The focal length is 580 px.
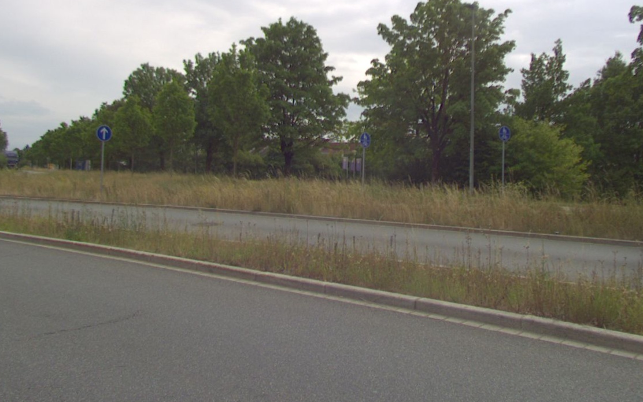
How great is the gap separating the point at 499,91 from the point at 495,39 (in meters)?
2.59

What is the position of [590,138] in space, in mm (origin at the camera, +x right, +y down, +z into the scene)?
(18201, -4140, 38858)

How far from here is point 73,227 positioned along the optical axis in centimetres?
1123

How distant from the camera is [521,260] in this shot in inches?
363

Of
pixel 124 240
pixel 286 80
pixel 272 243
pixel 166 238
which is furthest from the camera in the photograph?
pixel 286 80

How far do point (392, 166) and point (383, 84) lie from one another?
433 cm

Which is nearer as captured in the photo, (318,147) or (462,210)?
(462,210)

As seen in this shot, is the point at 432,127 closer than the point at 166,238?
No

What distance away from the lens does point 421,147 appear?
27768 mm

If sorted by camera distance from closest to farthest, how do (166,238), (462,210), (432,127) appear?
(166,238) < (462,210) < (432,127)

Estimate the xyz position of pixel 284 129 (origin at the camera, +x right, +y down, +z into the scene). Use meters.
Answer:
(-2.33, -4.41, 36.47)

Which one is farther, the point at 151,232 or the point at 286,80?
the point at 286,80

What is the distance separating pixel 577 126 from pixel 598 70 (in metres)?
8.46

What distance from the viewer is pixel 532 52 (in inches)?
1649

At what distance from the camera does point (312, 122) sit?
37230mm

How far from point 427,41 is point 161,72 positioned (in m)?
46.4

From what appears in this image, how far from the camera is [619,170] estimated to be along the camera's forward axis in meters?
41.4

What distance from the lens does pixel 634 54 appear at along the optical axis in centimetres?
1729

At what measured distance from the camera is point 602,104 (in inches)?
1754

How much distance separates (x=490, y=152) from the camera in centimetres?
2572

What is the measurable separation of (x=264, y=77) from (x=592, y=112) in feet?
83.9

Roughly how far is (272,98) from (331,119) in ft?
13.9

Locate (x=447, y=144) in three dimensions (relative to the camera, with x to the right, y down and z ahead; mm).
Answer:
(6197, -2724, 28144)
